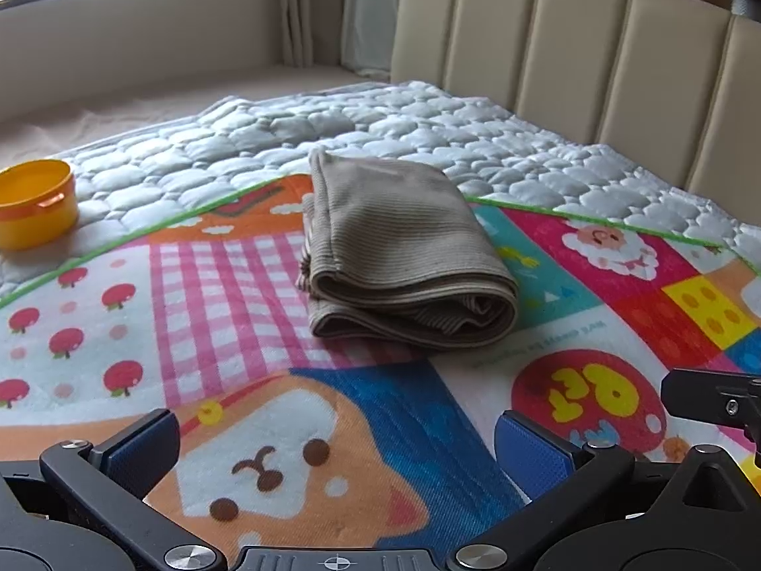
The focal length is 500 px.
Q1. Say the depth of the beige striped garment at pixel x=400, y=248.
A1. 37.0 cm

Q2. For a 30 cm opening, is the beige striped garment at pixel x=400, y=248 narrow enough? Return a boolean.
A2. True

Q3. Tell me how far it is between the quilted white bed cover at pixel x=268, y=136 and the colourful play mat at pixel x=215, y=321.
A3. 43.1 cm

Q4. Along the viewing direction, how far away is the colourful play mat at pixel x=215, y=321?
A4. 34.8 cm

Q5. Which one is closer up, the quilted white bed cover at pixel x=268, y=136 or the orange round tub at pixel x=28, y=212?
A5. The orange round tub

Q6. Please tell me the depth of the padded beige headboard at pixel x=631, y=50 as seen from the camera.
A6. 64.9 cm

